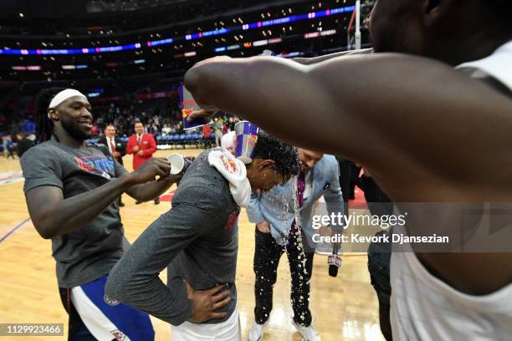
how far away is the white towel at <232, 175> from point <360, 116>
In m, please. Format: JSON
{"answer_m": 0.847}
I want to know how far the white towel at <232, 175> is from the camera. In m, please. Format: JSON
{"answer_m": 1.480}
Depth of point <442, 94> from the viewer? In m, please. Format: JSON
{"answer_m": 0.683}
